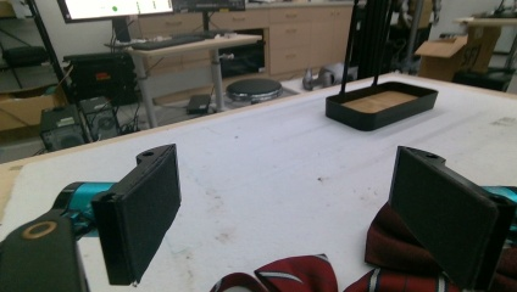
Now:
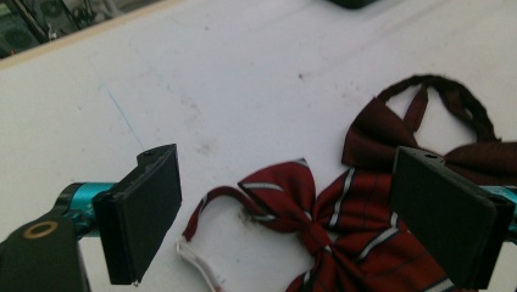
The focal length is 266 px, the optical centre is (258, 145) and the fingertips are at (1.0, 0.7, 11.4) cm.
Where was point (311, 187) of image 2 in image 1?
[333, 284]
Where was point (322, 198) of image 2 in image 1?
out of view
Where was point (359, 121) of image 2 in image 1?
[379, 218]
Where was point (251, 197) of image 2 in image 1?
[268, 287]
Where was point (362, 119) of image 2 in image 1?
[383, 216]
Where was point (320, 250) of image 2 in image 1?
out of view
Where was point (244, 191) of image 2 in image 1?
[260, 280]
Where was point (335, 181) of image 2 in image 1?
[360, 280]
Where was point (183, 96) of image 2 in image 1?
[209, 188]
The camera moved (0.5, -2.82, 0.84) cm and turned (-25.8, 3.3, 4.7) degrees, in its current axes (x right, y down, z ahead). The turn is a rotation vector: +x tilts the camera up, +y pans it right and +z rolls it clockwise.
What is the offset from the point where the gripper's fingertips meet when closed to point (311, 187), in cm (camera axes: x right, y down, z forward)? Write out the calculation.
In image 1: (333, 284)
Lens distortion: small
Without the rotation = (333, 284) rotated by (25.8, -3.3, -4.7) degrees = (314, 148)
Disparity in y = 148 − 187 = -39 px
Pixels from centre = 148 − 145 = 3 px
Depth = (focal length × move down − pixels from centre × move ahead) / disparity = (266 × (-2.82) − 3 × 0.84) / (-39) = (-750.12 − 2.52) / (-39) = -752.64 / (-39) = 19.3 cm
Right of the camera = (x − centre x) × depth / focal length = (311 − 258) × 19.3 / 266 = 3.8 cm
Down from the camera = (y − centre y) × depth / focal length = (187 − 145) × 19.3 / 266 = 3.0 cm
Offset = (right, down, depth) − fingertips = (3.8, 3.0, 19.3) − (1.0, 0.7, 11.4) = (2.8, 2.3, 7.9) cm
Would closing now pinch that exact spot? no
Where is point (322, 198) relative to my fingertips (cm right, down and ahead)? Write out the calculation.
In image 1: out of view, so can't triangulate
Depth ≈ 18.5 cm
Right of the camera = (x − centre x) × depth / focal length = (322 − 258) × 18.5 / 266 = 4.5 cm
Down from the camera = (y − centre y) × depth / focal length = (198 − 145) × 18.5 / 266 = 3.7 cm
Offset = (right, down, depth) − fingertips = (4.5, 3.7, 18.5) − (1.0, 0.7, 11.4) = (3.5, 3.0, 7.1) cm
Would closing now pinch that exact spot? no
